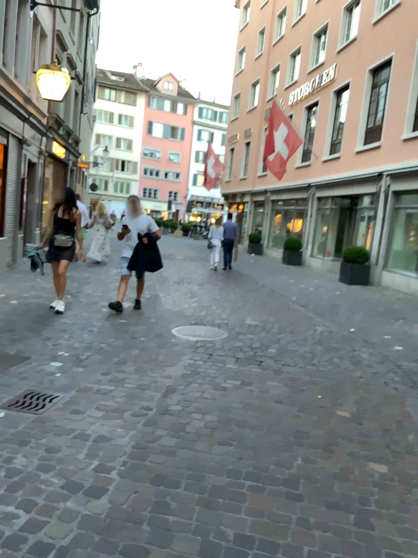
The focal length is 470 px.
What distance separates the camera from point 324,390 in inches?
159

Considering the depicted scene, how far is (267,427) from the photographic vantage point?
10.4 ft

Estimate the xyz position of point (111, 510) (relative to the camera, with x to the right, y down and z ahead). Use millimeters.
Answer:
(-442, 1077, 2123)

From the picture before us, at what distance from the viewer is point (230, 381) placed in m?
4.07

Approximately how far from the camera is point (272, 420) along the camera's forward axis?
3.29 metres

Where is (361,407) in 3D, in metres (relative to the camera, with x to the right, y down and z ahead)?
(1.22, 1.08, 3.73)

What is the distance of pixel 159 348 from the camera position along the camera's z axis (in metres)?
4.89

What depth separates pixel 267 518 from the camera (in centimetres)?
217

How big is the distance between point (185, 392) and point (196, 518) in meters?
1.58

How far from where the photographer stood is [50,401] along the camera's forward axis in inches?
129

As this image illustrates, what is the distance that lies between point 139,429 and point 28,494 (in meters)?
0.87

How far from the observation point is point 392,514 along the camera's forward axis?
2334 millimetres

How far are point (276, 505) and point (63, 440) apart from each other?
1.27 metres

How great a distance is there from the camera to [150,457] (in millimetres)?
2609

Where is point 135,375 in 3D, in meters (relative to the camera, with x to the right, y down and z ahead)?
(-0.63, 0.87, 3.99)

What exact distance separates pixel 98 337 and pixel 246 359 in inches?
62.6
